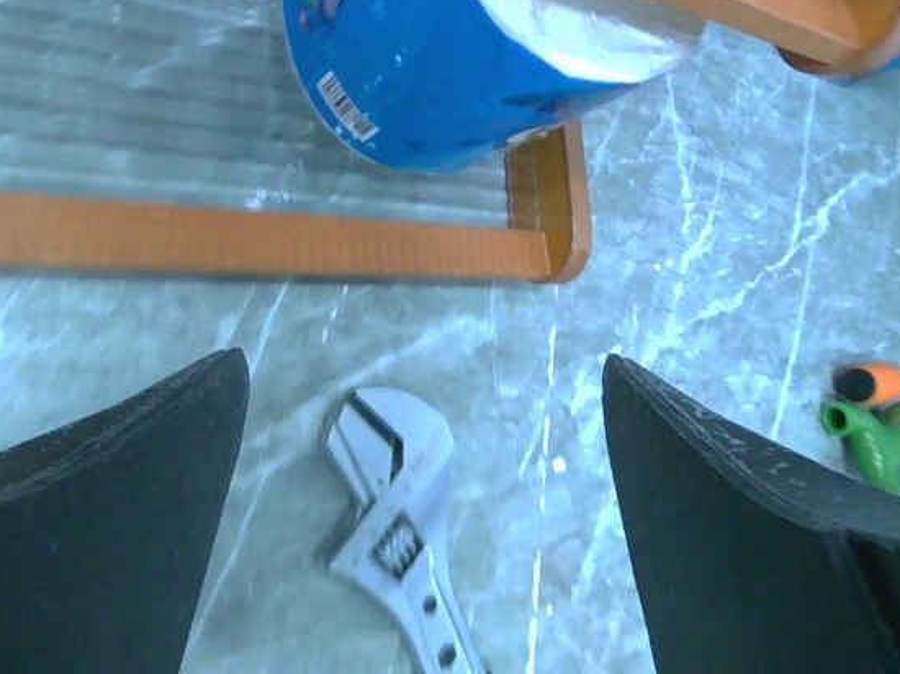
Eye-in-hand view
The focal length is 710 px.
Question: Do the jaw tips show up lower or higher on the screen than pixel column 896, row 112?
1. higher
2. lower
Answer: 2

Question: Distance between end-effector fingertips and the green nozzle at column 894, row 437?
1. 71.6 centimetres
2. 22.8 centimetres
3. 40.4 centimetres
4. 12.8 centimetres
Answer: 3

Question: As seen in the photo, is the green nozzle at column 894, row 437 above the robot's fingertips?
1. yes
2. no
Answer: 2

